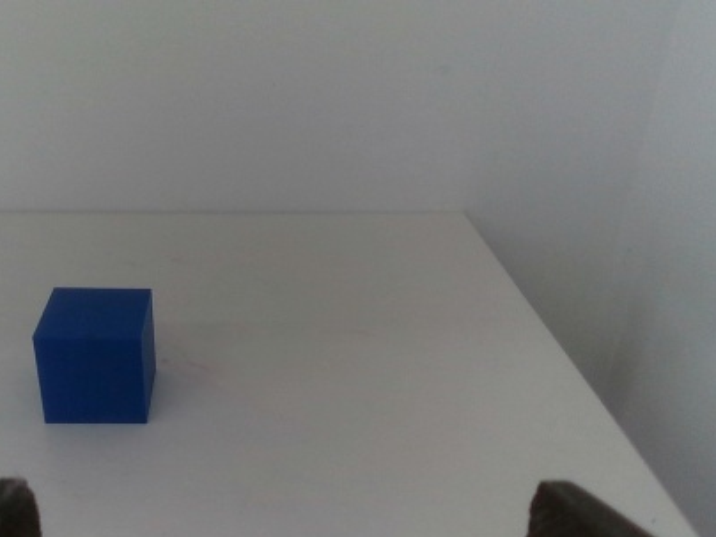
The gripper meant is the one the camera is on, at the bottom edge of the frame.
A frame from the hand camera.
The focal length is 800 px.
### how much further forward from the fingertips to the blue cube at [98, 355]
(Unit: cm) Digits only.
25.5

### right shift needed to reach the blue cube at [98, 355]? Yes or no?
no

